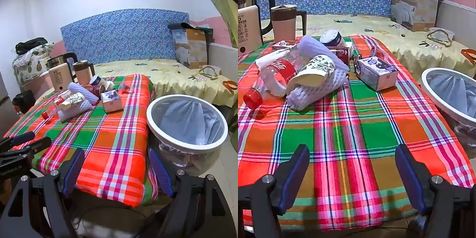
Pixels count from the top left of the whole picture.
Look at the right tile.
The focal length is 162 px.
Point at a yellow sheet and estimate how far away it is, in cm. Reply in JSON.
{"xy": [406, 39], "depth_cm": 91.0}
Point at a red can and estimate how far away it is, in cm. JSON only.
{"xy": [339, 54], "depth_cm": 32.5}
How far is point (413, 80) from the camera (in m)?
0.344
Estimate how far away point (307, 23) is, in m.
1.129
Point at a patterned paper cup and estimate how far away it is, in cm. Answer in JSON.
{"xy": [312, 73], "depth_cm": 22.0}
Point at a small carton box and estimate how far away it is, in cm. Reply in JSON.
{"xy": [376, 72], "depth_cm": 28.0}
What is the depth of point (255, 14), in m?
0.406
